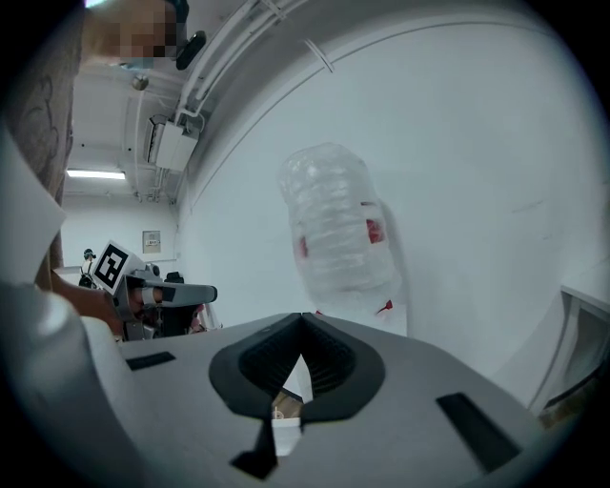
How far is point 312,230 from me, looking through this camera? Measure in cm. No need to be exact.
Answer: Its depth is about 35 centimeters.
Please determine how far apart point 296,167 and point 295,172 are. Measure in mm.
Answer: Best guess: 13 millimeters.
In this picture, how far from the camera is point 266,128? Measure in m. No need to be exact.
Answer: 0.87 meters, roughly.
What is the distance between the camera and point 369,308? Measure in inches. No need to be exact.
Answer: Approximately 13 inches.
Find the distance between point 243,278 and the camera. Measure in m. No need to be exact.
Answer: 1.03 meters or so.
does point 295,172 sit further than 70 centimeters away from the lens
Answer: no
